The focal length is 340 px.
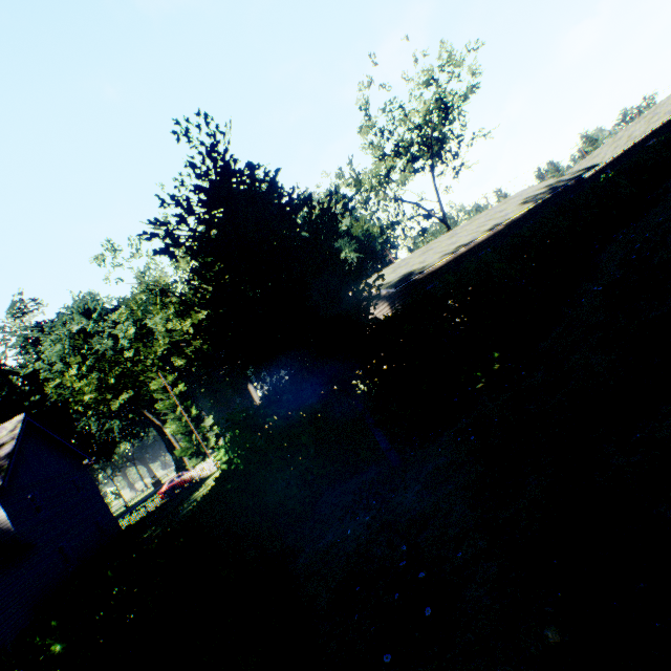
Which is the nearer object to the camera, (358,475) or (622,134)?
(358,475)

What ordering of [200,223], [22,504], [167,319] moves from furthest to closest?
[167,319] → [22,504] → [200,223]

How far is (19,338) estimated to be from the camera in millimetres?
53781

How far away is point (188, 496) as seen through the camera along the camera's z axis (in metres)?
26.4

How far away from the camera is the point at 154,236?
6812 mm

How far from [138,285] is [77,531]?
61.0 ft

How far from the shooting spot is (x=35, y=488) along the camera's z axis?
20.8 metres

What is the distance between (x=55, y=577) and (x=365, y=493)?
2140cm

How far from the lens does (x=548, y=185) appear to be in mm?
27547

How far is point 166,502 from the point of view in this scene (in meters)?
32.4

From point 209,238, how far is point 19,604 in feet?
67.8

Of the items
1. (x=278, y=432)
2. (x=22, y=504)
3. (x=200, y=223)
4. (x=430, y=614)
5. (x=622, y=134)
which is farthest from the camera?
(x=622, y=134)

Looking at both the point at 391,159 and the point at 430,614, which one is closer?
the point at 430,614

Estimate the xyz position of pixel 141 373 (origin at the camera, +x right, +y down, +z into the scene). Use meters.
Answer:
(-35.16, 6.92, 60.66)

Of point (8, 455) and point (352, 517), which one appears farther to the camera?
point (8, 455)

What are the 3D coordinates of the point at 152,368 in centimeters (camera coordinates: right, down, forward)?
(-2943, 531, 5397)

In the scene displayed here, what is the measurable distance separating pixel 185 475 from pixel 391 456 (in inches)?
1260

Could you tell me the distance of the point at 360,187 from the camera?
1560 inches

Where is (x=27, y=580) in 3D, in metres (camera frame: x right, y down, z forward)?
(-15.29, 12.17, 16.67)

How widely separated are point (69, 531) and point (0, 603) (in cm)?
695

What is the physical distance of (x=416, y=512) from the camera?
19.0 ft

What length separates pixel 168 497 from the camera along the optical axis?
32.5 metres

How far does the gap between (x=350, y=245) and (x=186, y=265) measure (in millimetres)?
49744
